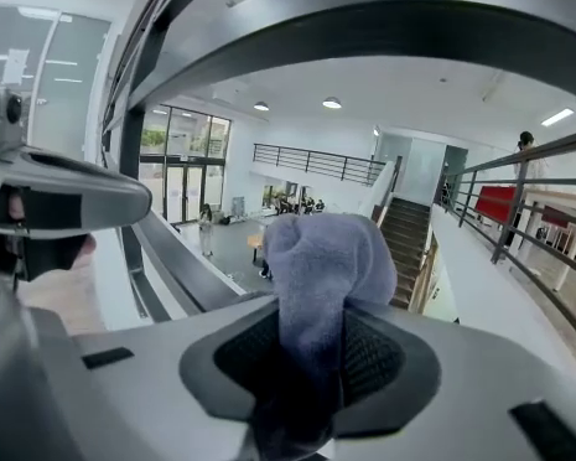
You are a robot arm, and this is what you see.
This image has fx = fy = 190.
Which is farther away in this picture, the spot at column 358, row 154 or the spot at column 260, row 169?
spot at column 260, row 169

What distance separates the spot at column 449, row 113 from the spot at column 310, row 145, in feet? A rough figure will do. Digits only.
16

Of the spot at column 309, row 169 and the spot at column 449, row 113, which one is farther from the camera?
spot at column 309, row 169

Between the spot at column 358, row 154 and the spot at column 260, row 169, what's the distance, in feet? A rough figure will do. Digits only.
15

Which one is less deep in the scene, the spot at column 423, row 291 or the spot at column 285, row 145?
spot at column 423, row 291

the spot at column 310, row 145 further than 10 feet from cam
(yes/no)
Yes

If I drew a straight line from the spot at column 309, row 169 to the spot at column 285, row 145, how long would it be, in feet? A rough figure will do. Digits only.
5

